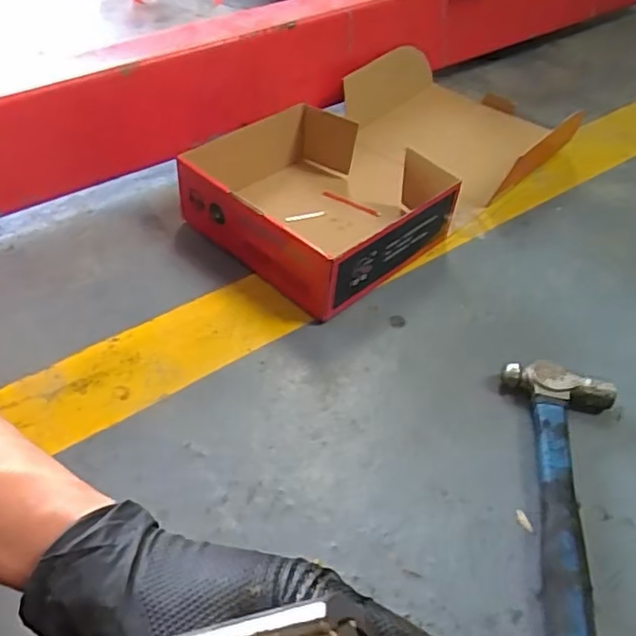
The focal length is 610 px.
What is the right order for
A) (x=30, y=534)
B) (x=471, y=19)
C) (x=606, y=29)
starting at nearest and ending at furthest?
(x=30, y=534) < (x=471, y=19) < (x=606, y=29)

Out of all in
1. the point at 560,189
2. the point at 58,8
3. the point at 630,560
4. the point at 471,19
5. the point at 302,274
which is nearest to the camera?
the point at 630,560

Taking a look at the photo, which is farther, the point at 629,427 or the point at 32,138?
the point at 32,138

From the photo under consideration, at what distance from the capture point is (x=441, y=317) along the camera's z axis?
692 mm

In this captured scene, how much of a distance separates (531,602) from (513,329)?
283 millimetres

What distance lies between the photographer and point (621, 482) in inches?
22.13

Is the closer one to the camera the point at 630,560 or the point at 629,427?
the point at 630,560

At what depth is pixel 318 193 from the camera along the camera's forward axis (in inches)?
33.35

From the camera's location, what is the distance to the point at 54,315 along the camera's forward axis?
0.675m

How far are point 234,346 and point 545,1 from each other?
0.905 meters

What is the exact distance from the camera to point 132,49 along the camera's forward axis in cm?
76.3

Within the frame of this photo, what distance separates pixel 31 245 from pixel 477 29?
79.8 cm

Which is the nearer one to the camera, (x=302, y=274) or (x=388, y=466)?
(x=388, y=466)

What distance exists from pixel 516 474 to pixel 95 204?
622 millimetres

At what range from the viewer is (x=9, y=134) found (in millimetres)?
648

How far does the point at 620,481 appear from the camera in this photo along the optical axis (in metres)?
0.564

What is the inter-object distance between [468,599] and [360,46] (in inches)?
29.78

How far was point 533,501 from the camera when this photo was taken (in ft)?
1.767

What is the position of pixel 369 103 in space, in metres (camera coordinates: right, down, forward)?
(0.082, -0.346, 0.980)

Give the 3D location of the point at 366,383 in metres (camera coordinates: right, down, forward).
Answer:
(0.049, 0.066, 0.625)

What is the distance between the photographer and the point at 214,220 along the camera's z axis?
73.4 cm

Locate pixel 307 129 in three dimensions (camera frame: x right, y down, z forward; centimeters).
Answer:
(-1.5, -26.2, 84.1)

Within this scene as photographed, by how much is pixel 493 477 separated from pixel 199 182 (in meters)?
0.450
